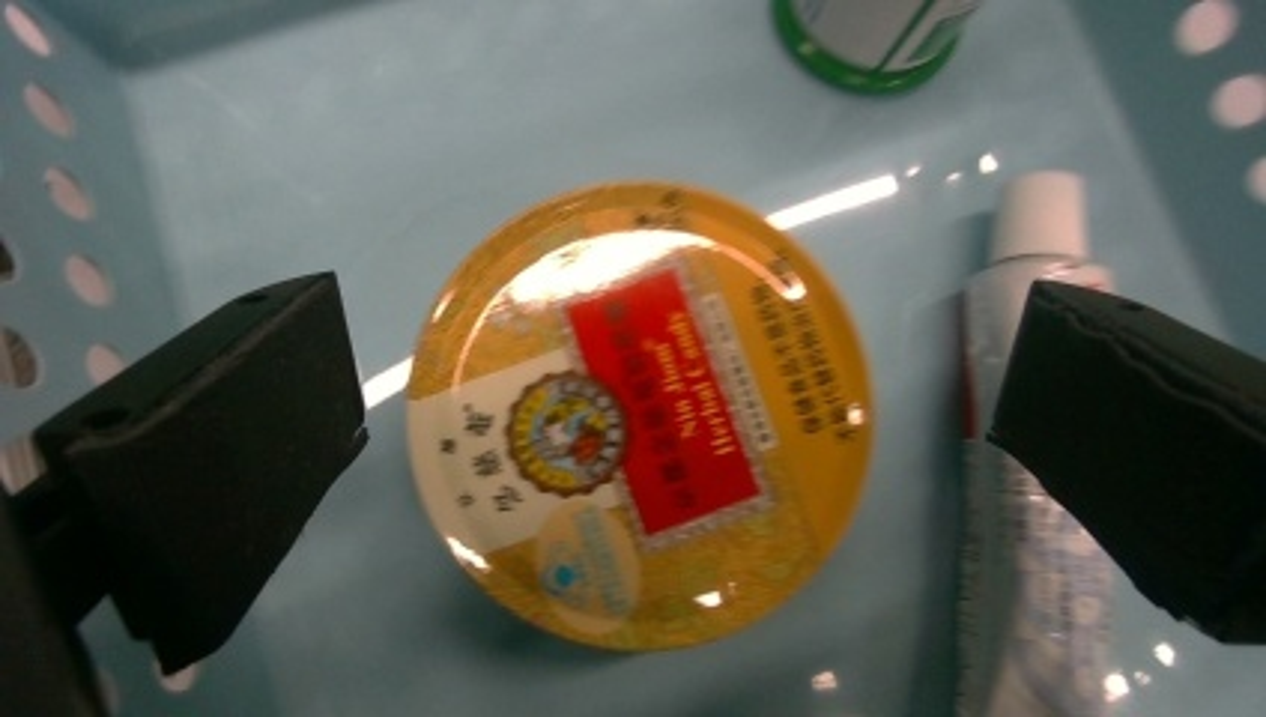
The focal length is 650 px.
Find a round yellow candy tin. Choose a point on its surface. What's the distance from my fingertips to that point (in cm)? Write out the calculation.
Where the fingertips would meet: at (661, 330), depth ≈ 10.8 cm
Round yellow candy tin: at (640, 389), depth ≈ 9.7 cm
Forward = object depth − fingertip depth = 9.7 − 10.8 = -1.1 cm
Right of the fingertips ≈ -0.4 cm
Down from the fingertips ≈ 0.9 cm
Distance = √(forward² + right² + down²) = √((-1.1)² + (-0.4)² + 0.9²) = 1.5 cm
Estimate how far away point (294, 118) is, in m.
0.13
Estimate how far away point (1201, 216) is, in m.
0.12
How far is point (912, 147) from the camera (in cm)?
13.0
